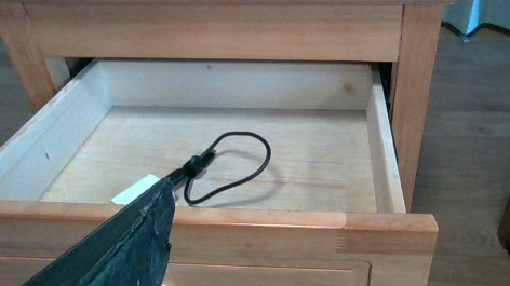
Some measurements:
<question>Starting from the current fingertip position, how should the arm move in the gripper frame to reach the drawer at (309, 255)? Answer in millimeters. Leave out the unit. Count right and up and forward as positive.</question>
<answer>(-6, -157, 109)</answer>
